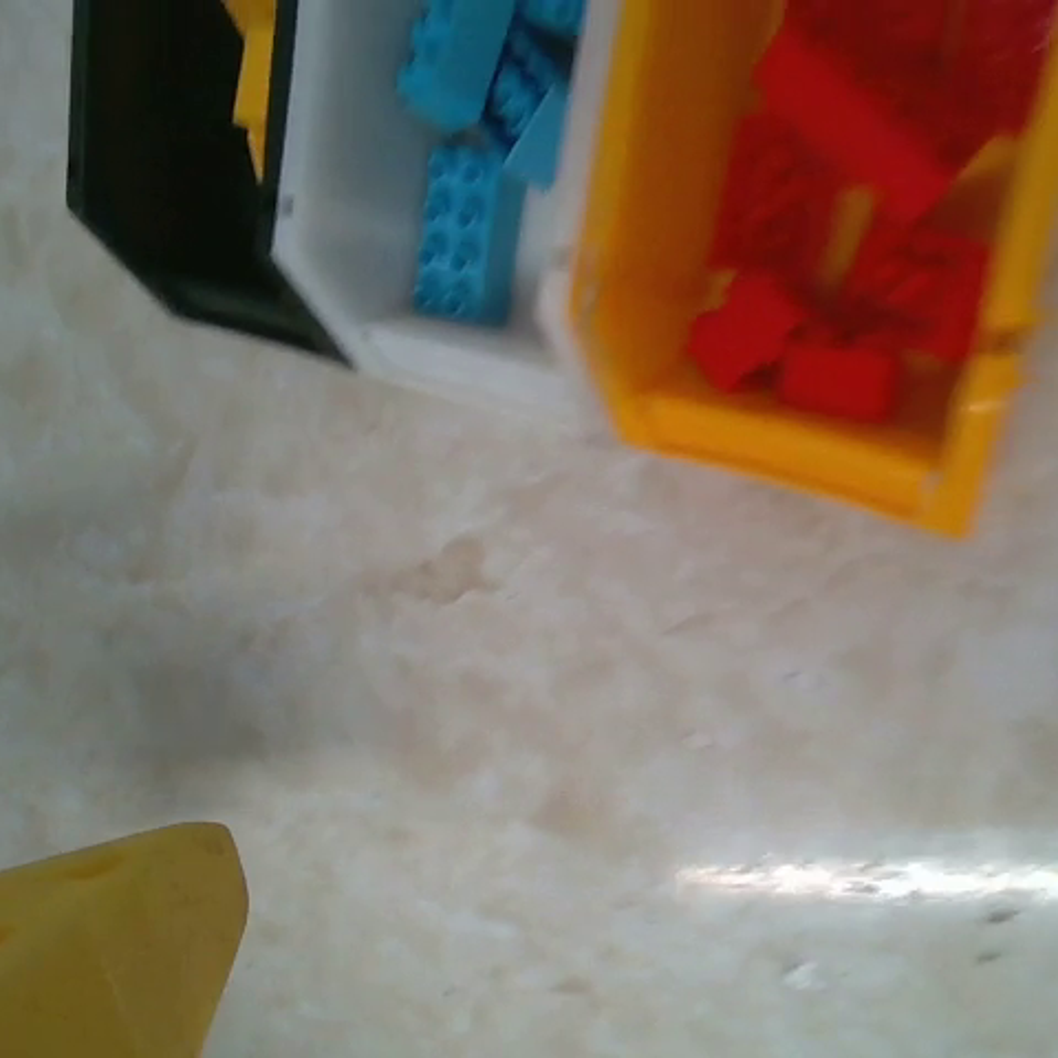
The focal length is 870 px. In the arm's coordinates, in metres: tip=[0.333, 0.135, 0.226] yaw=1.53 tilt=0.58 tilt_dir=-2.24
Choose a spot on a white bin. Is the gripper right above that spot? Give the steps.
White bin: at (342, 199)
Going straight down, the gripper lands at: (970, 572)
Gap right in the image ≈ -0.204 m
Gap up in the image ≈ 0.128 m
Image right, in the arm's axes = (cos(yaw), sin(yaw)) = (cos(1.53), sin(1.53)) = (0.041, 0.999)
Image up, in the arm's axes = (-sin(yaw), cos(yaw)) = (-0.999, 0.041)
Move = gap right × image right + gap up × image up = -0.204 × (0.041, 0.999) + 0.128 × (-0.999, 0.041) = (-0.136, -0.199) m
New position = tip + move = (0.333, 0.135) + (-0.136, -0.199) = (0.197, -0.064) m
Length of the move = √((-0.136)² + (-0.199)²) = 0.241 m
Lined up (within 0.02 m)? 0.241 ≥ 0.02, so no
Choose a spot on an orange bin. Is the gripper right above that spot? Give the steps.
Orange bin: at (644, 309)
Going straight down, the gripper lands at: (970, 572)
Gap right in the image ≈ -0.091 m
Gap up in the image ≈ 0.083 m
Image right, in the arm's axes = (cos(yaw), sin(yaw)) = (cos(1.53), sin(1.53)) = (0.041, 0.999)
Image up, in the arm's axes = (-sin(yaw), cos(yaw)) = (-0.999, 0.041)
Move = gap right × image right + gap up × image up = -0.091 × (0.041, 0.999) + 0.083 × (-0.999, 0.041) = (-0.087, -0.088) m
New position = tip + move = (0.333, 0.135) + (-0.087, -0.088) = (0.246, 0.047) m
Length of the move = √((-0.087)² + (-0.088)²) = 0.124 m
Lined up (within 0.02 m)? 0.124 ≥ 0.02, so no
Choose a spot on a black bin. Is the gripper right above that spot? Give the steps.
Black bin: at (166, 155)
Going straight down, the gripper lands at: (970, 572)
Gap right in the image ≈ -0.324 m
Gap up in the image ≈ 0.164 m
Image right, in the arm's axes = (cos(yaw), sin(yaw)) = (cos(1.53), sin(1.53)) = (0.041, 0.999)
Image up, in the arm's axes = (-sin(yaw), cos(yaw)) = (-0.999, 0.041)
Move = gap right × image right + gap up × image up = -0.324 × (0.041, 0.999) + 0.164 × (-0.999, 0.041) = (-0.177, -0.317) m
New position = tip + move = (0.333, 0.135) + (-0.177, -0.317) = (0.156, -0.182) m
Length of the move = √((-0.177)² + (-0.317)²) = 0.363 m
Lined up (within 0.02 m)? 0.363 ≥ 0.02, so no
